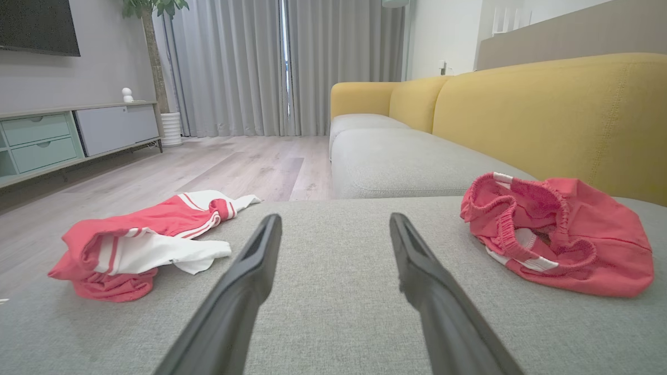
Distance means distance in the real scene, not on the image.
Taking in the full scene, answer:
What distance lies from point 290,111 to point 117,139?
2057 millimetres

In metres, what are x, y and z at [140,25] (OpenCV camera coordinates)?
(-2.082, -1.747, 2.924)

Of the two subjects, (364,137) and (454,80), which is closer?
(364,137)

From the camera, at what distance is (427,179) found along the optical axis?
2.349 ft

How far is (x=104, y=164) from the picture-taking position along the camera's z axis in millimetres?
2307

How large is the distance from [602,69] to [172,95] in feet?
13.577

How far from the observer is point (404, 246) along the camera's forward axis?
0.088m

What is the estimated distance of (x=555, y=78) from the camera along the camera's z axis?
2.578 feet

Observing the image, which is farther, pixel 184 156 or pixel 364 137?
pixel 184 156

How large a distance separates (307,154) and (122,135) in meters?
1.533

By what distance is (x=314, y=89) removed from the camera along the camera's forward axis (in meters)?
3.646

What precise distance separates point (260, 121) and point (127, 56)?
60.97 inches

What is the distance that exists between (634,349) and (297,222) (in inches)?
14.59

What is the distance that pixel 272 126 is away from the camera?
12.359 ft

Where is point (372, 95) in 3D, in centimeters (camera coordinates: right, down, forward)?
(39.4, -93.2, 280.3)

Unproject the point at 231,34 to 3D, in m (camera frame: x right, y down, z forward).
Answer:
(-1.258, -1.901, 3.420)

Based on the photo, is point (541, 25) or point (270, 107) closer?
point (541, 25)

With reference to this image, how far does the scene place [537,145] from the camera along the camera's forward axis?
2.701 feet

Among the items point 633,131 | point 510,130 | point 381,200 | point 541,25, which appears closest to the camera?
point 381,200

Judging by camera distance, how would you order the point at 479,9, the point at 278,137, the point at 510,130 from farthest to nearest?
1. the point at 278,137
2. the point at 479,9
3. the point at 510,130

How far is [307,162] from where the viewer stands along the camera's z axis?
2.356m

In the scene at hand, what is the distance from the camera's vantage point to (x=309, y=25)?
3.421 metres

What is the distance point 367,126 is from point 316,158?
0.834 m
